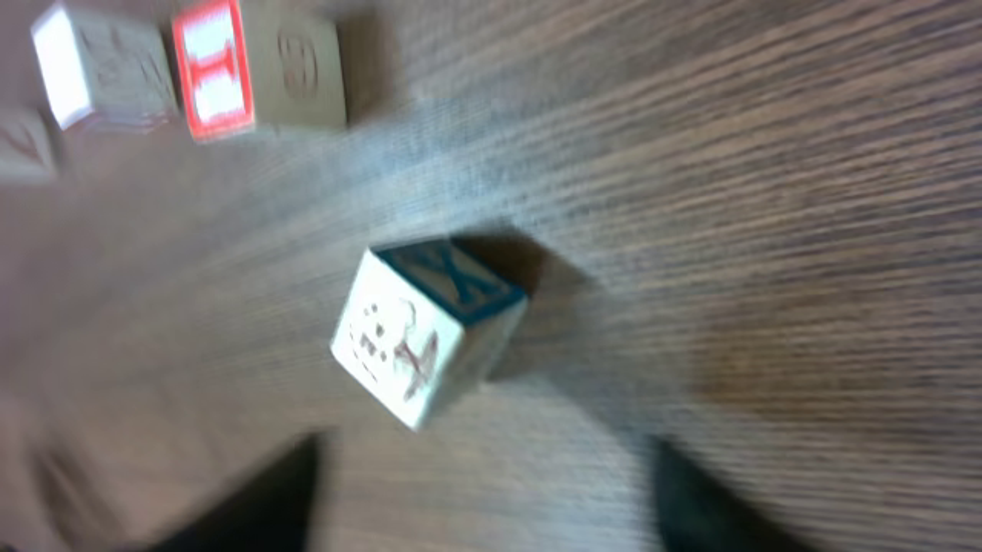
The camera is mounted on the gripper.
What direction should the gripper shift laterally to get closer to the cat cube at (100,48)?
=> left
Which vertical direction in image space decreases the gripper's distance from the cat cube at (100,48)?
=> up
The cream cube at (25,140) stays put; to reach it, must the cat cube at (100,48) move farther from the camera or closer to it?
=> farther
State whether the fingertips appear to the right or left of the cream cube at (25,140) in the image.
=> right
